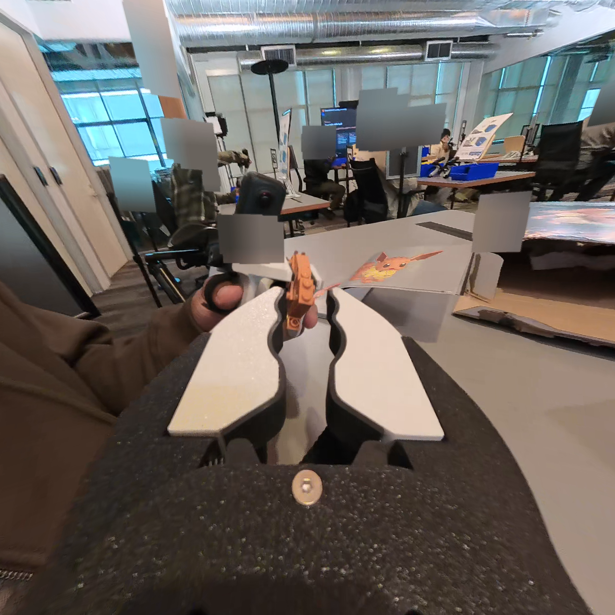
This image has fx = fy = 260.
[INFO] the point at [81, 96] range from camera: 3823 mm
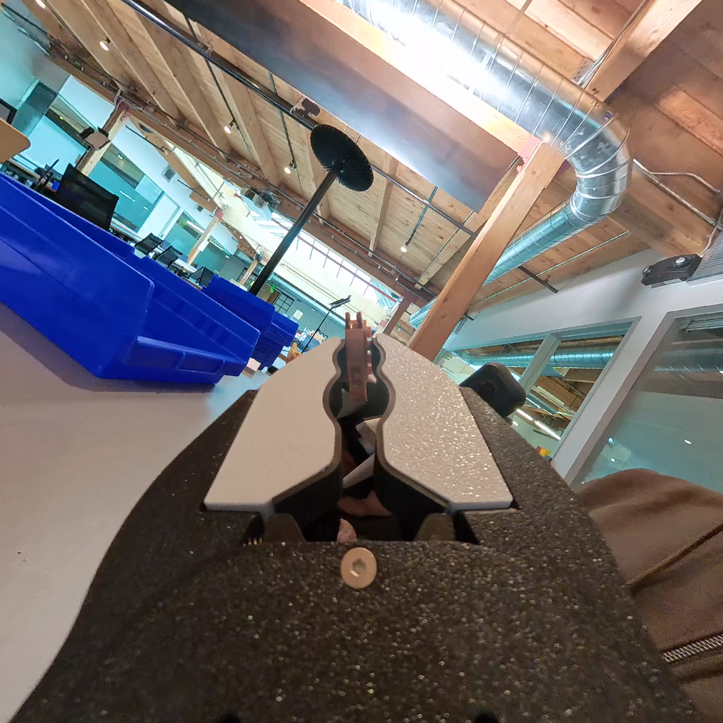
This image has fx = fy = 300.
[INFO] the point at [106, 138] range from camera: 4209 mm
